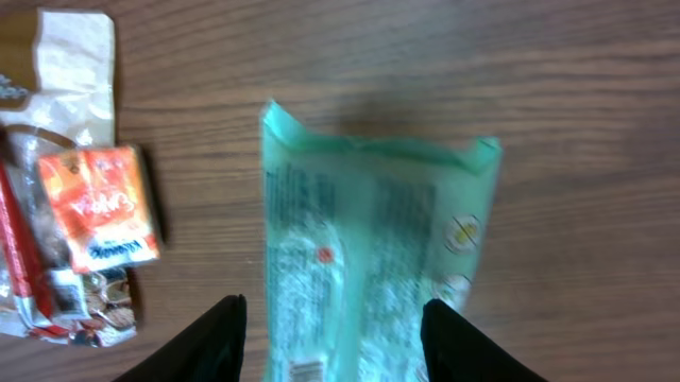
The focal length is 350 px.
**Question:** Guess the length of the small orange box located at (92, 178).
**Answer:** 7.4 cm

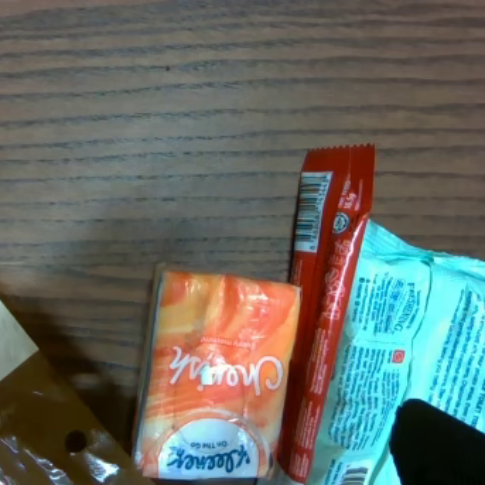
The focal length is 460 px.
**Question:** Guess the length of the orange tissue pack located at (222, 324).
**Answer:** 7.3 cm

